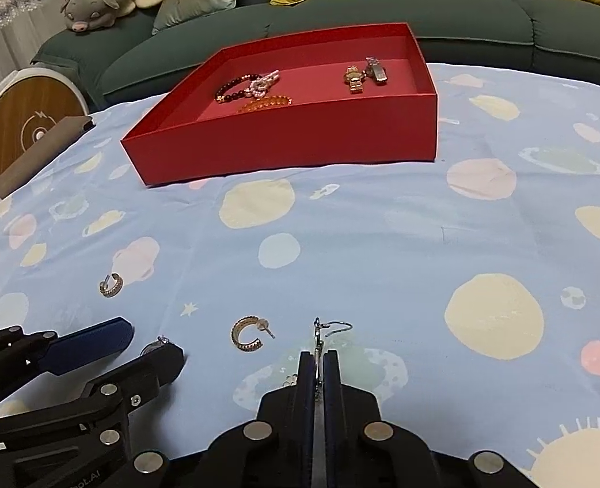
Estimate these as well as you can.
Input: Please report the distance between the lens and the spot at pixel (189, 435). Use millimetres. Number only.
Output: 135
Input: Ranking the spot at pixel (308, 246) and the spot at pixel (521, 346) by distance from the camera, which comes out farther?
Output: spot at pixel (308, 246)
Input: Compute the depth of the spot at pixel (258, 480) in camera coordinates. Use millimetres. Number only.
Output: 64
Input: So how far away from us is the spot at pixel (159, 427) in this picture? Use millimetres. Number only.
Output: 140
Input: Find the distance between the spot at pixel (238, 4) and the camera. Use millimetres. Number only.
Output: 1184
